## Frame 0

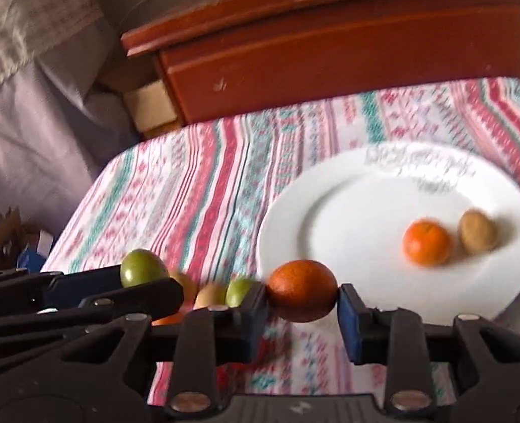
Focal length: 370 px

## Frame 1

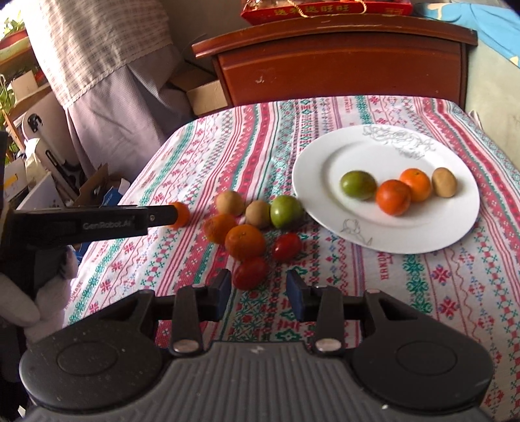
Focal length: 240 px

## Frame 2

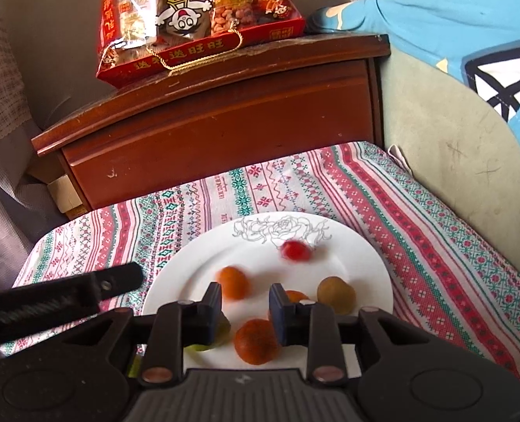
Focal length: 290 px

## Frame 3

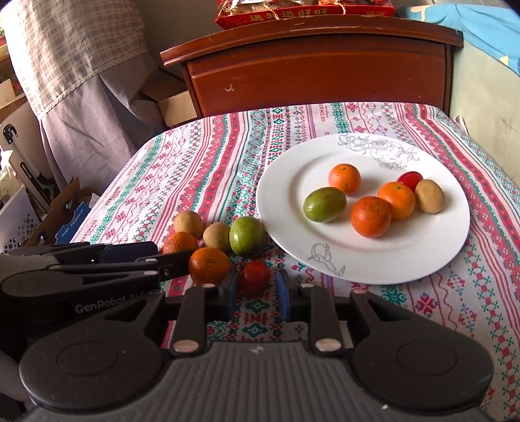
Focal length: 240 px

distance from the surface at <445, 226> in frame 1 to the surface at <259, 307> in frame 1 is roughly 17.2 cm
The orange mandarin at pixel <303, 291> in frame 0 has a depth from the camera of 13.5 cm.
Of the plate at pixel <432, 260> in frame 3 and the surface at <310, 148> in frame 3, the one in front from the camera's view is the plate at pixel <432, 260> in frame 3.
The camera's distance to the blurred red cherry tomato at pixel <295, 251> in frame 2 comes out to 25.7 cm.
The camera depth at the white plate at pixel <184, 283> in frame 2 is 25.7 cm.
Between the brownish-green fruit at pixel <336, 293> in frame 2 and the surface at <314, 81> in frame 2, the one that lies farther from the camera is the surface at <314, 81> in frame 2.
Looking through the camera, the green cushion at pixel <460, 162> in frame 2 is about 24.6 cm away.
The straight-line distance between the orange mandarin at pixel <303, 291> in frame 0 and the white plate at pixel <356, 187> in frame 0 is 19.6 cm.
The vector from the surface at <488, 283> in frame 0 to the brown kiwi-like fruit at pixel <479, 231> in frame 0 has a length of 3.4 cm.
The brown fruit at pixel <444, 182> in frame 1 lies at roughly 17.5 cm from the camera.
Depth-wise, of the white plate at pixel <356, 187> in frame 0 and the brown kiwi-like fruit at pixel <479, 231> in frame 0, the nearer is the brown kiwi-like fruit.
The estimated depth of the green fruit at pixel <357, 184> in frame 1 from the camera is 20.0 cm.
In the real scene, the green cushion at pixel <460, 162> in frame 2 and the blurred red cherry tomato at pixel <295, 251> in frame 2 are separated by 19.8 cm, point to point.
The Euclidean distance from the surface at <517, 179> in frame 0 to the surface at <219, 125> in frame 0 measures 32.9 cm.
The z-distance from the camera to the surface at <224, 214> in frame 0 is 34.7 cm.
